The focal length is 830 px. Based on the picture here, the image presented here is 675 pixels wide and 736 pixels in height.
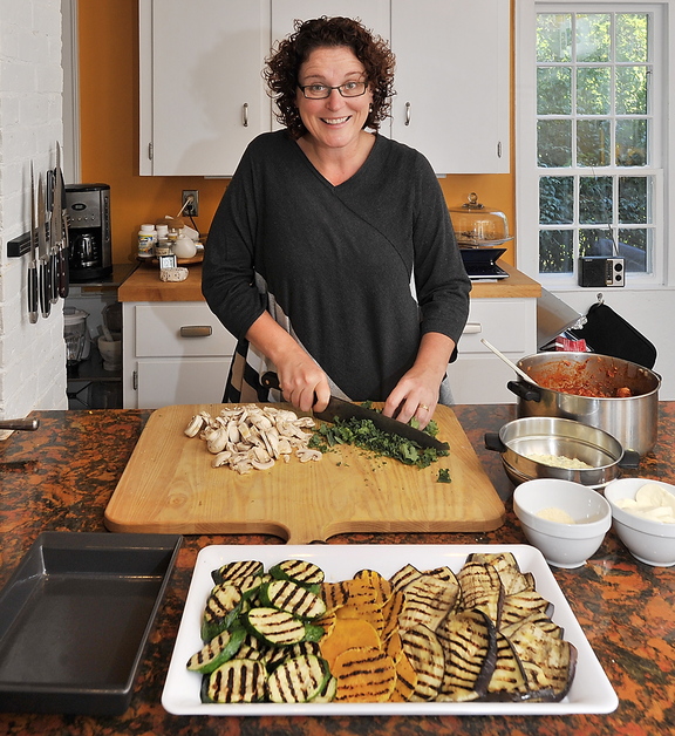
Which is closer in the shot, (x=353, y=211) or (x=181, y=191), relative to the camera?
(x=353, y=211)

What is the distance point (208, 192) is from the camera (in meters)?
3.67

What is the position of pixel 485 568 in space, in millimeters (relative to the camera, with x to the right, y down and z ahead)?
(187, 253, 1049)

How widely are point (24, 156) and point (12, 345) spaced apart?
411mm

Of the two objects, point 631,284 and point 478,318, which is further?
point 631,284

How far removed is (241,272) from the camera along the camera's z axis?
2.03m

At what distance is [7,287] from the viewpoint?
1.71 m

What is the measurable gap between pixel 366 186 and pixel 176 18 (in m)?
1.67

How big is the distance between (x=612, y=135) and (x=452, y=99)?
3.05 ft

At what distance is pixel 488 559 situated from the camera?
108 cm

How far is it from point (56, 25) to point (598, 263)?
2541 millimetres

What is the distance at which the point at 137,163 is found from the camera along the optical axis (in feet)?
11.9

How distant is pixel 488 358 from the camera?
3.22 metres

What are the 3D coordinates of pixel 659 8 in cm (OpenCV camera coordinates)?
(142, -159, 368)

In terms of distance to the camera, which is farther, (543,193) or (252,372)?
(543,193)

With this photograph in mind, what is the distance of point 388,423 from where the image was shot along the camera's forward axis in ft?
5.16

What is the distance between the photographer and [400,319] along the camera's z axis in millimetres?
2010

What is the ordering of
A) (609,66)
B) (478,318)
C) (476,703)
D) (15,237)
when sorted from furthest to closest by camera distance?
1. (609,66)
2. (478,318)
3. (15,237)
4. (476,703)

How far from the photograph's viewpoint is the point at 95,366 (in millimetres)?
3324

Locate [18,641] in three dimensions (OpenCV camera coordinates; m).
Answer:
(-0.38, 0.33, 0.99)

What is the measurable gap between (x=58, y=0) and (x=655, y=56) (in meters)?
2.74

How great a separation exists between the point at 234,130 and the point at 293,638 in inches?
106

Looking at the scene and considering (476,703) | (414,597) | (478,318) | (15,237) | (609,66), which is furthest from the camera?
(609,66)
